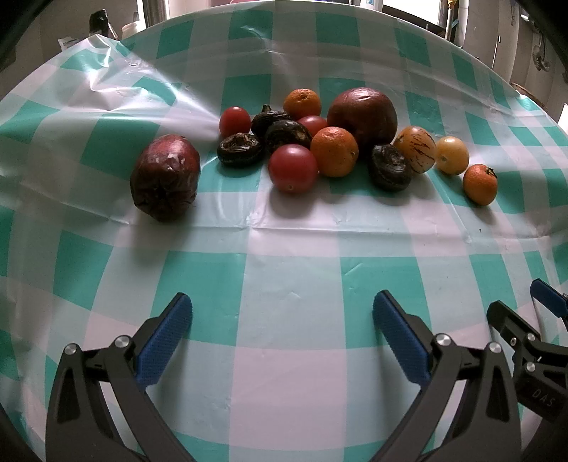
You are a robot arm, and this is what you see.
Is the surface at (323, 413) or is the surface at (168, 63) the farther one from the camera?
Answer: surface at (168, 63)
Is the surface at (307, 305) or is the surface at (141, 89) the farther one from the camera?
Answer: surface at (141, 89)
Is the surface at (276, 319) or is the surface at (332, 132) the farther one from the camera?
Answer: surface at (332, 132)
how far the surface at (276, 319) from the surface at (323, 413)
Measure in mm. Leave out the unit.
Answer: 58
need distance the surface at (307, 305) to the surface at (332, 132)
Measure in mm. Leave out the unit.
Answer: 125
